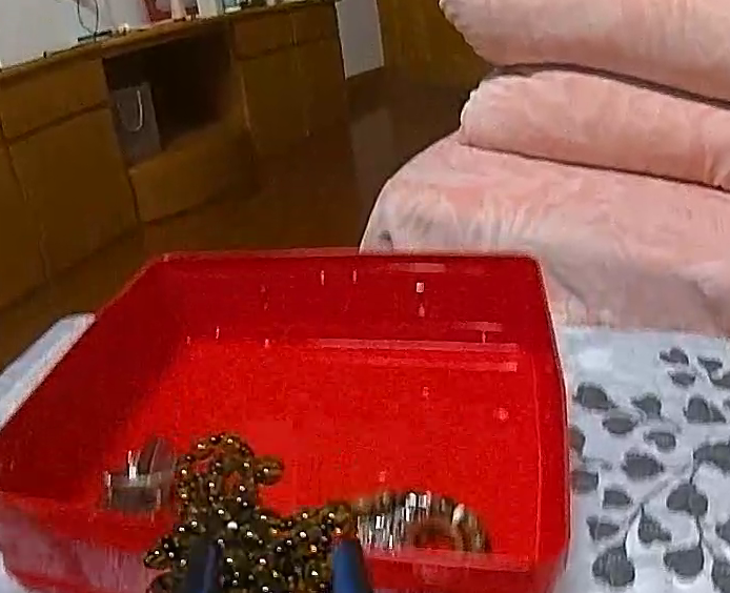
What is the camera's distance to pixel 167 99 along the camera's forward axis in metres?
2.194

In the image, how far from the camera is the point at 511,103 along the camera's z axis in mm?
909

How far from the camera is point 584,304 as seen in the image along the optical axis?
2.418 feet

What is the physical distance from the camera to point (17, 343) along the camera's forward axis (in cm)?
146.2

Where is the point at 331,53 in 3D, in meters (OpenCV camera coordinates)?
(-0.121, -1.101, 2.771)

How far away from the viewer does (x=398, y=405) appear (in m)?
0.371

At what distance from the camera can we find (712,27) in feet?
2.321

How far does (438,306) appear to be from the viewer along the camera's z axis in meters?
0.401

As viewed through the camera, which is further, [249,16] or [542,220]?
[249,16]

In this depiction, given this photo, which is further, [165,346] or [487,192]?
[487,192]

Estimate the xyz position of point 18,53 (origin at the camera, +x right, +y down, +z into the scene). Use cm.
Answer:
(-114.3, -89.2, 189.2)

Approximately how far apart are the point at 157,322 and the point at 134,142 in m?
1.681

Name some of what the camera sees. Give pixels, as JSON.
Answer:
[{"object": "beaded necklace", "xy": [264, 556]}]

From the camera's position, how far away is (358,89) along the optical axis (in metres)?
3.688

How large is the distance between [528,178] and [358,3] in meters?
3.306

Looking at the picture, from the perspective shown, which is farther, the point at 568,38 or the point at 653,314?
the point at 568,38

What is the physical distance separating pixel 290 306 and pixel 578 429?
196 millimetres

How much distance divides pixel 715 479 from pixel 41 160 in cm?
172.7
